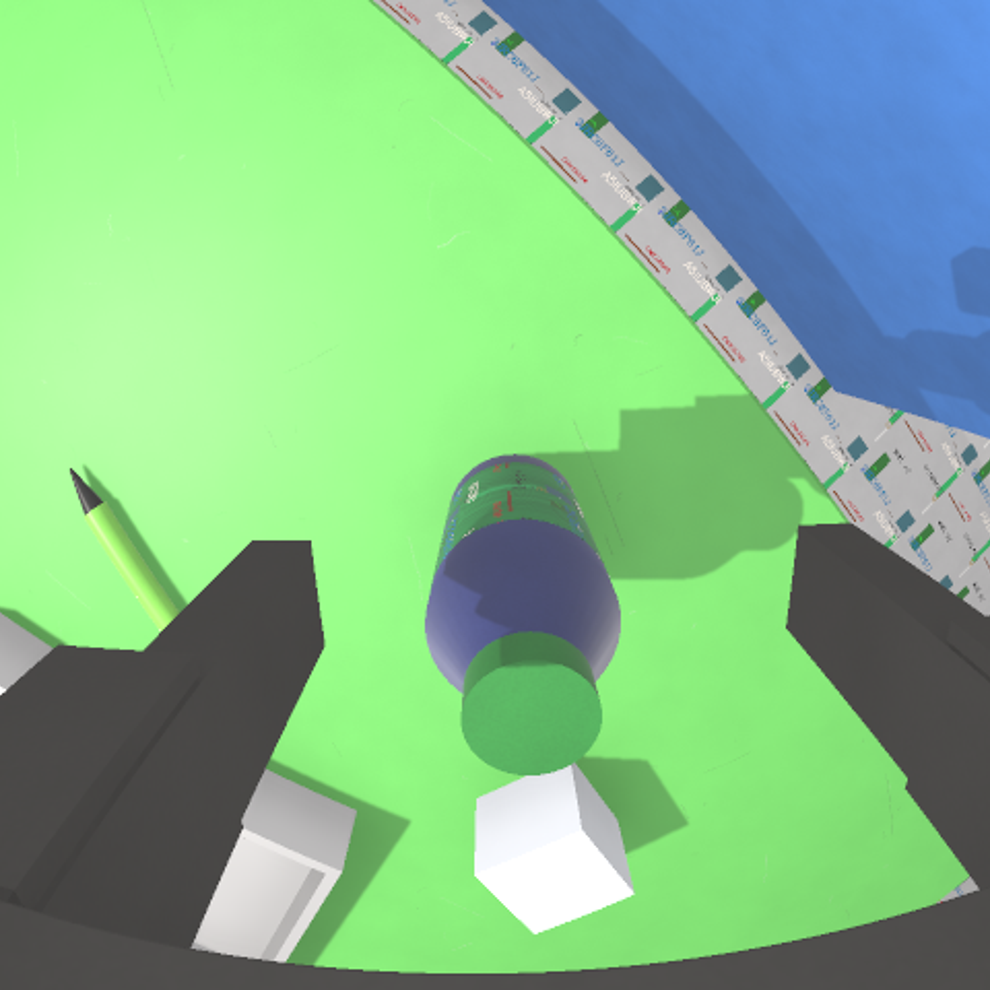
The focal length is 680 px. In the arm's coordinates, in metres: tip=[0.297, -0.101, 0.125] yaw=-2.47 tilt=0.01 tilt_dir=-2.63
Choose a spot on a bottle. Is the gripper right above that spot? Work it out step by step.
Bottle: pixel (522, 615)
Spot straight below the gripper: (528, 448)
Error right in the image: about -0.007 m
Error up in the image: about -0.014 m
Image right, in the arm's axes = (cos(yaw), sin(yaw)) = (cos(-2.47), sin(-2.47)) = (-0.783, -0.622)
Image up, in the arm's axes = (-sin(yaw), cos(yaw)) = (0.622, -0.783)
Move = error right * image right + error up * image up = -0.007 * (-0.783, -0.622) + (-0.014) * (0.622, -0.783) = (-0.003, 0.015) m
Goal = tip + move = (0.297, -0.101) + (-0.003, 0.015) = (0.294, -0.086) m
Distance to move = sqrt((-0.003)^2 + 0.015^2) = 0.015 m
Lined up (within 0.02 m)? 0.015 < 0.02, so yes
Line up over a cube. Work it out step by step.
Cube: pixel (549, 848)
Spot straight below the gripper: (528, 448)
Error right in the image: about 0.004 m
Error up in the image: about -0.160 m
Image right, in the arm's axes = (cos(yaw), sin(yaw)) = (cos(-2.47), sin(-2.47)) = (-0.783, -0.622)
Image up, in the arm's axes = (-sin(yaw), cos(yaw)) = (0.622, -0.783)
Move = error right * image right + error up * image up = 0.004 * (-0.783, -0.622) + (-0.160) * (0.622, -0.783) = (-0.103, 0.123) m
Goal = tip + move = (0.297, -0.101) + (-0.103, 0.123) = (0.194, 0.022) m
Distance to move = sqrt((-0.103)^2 + 0.123^2) = 0.160 m
Lined up to begin with (within 0.02 m)? 0.160 >= 0.02, so no
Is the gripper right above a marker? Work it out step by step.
Marker: pixel (124, 555)
Spot straight below the gripper: (528, 448)
Error right in the image: about -0.179 m
Error up in the image: about -0.038 m
Image right, in the arm's axes = (cos(yaw), sin(yaw)) = (cos(-2.47), sin(-2.47)) = (-0.783, -0.622)
Image up, in the arm's axes = (-sin(yaw), cos(yaw)) = (0.622, -0.783)
Move = error right * image right + error up * image up = -0.179 * (-0.783, -0.622) + (-0.038) * (0.622, -0.783) = (0.117, 0.141) m
Goal = tip + move = (0.297, -0.101) + (0.117, 0.141) = (0.414, 0.040) m
Distance to move = sqrt(0.117^2 + 0.141^2) = 0.183 m
Lined up (within 0.02 m)? 0.183 >= 0.02, so no
